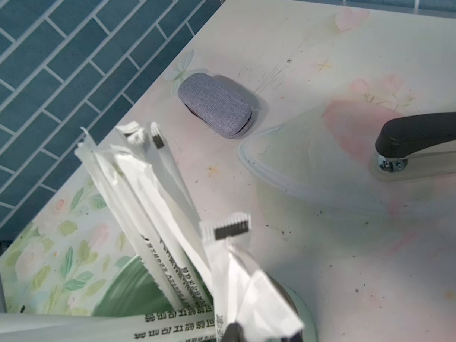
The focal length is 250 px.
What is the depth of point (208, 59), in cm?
49.2
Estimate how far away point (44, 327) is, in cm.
11.9
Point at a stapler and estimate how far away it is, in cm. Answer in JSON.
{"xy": [428, 145], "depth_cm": 22.2}
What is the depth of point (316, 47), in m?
0.396
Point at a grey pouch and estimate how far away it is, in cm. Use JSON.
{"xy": [217, 104], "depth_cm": 37.2}
